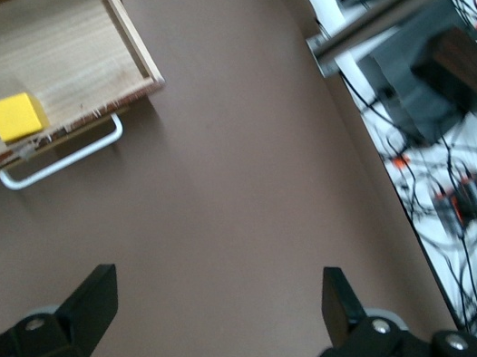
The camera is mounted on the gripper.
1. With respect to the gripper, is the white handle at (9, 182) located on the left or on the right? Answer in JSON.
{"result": "left"}
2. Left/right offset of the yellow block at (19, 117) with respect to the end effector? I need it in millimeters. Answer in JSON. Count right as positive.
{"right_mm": -267}
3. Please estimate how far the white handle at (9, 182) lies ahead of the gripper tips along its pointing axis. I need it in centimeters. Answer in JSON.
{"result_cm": 29.0}
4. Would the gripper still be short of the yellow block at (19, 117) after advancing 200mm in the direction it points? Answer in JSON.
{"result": true}
